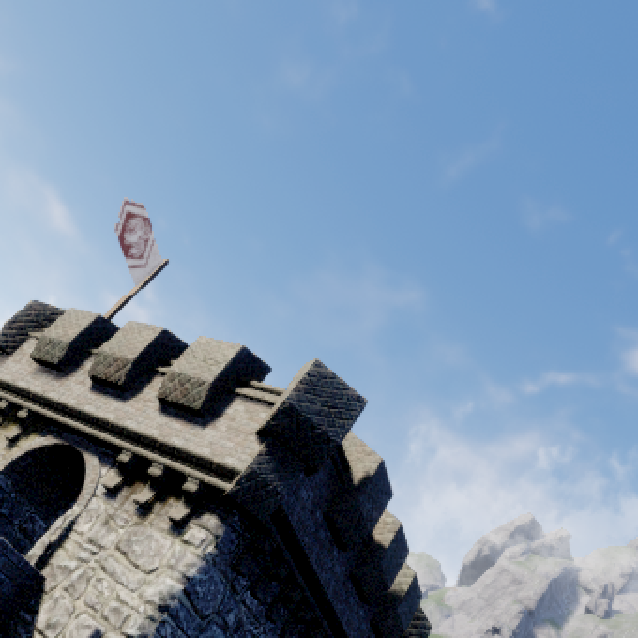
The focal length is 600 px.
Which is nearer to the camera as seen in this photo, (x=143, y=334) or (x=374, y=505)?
(x=374, y=505)

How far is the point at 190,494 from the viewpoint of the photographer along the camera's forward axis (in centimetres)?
1086

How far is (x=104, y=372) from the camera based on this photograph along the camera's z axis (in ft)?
45.3

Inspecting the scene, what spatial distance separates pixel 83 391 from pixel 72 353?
1500 mm

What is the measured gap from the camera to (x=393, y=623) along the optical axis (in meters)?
15.5

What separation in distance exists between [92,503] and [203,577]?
320cm

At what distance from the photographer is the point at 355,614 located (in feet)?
47.4

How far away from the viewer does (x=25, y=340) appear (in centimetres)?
1661

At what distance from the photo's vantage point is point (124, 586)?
988 centimetres

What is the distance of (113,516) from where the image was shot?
36.8 feet

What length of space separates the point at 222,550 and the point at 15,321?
10.4m

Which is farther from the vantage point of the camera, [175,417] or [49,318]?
[49,318]

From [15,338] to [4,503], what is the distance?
17.2ft

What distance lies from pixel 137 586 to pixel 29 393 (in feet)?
22.8

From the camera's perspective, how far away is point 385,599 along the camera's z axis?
51.2 ft

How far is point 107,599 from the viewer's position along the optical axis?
974 cm

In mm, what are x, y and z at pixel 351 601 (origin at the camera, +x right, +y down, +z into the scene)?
(777, 6981, 14134)

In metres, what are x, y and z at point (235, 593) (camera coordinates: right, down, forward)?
(-1.62, 5.33, 10.85)

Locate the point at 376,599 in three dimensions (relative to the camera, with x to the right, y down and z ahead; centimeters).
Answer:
(139, 706, 1445)

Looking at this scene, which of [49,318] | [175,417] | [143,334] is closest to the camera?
[175,417]

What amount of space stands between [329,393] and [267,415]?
129 centimetres

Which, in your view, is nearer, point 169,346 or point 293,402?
point 293,402

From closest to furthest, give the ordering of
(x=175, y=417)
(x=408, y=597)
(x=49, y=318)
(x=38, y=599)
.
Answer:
(x=38, y=599), (x=175, y=417), (x=408, y=597), (x=49, y=318)
